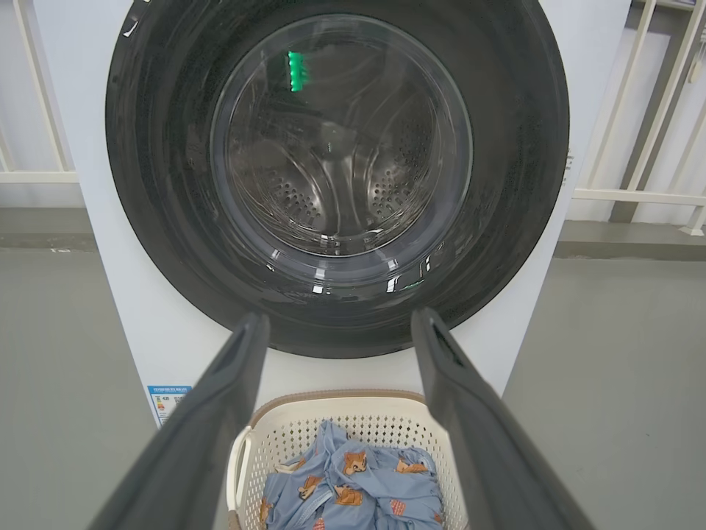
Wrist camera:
Comparing how far the spot at (604, 464) and the spot at (583, 204) are from the camera, the nearer is the spot at (604, 464).
In the real scene, the spot at (569, 297) and the spot at (446, 288) are separated by 85cm, point to point.
The distance between the lens and the spot at (479, 352) is 58cm.
The distance between the lens and the spot at (569, 297) is 111cm.
The depth of the spot at (450, 500) is 49cm.
From the lens, the spot at (60, 225) is about 119cm away.
